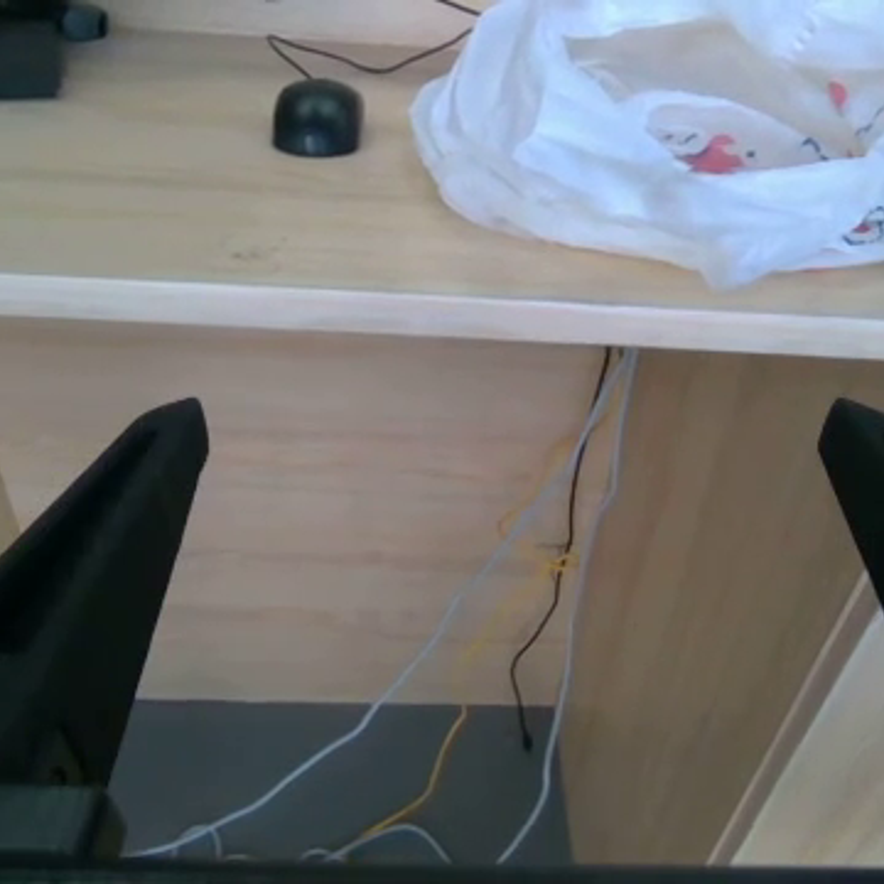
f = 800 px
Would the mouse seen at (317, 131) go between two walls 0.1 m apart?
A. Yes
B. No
A.
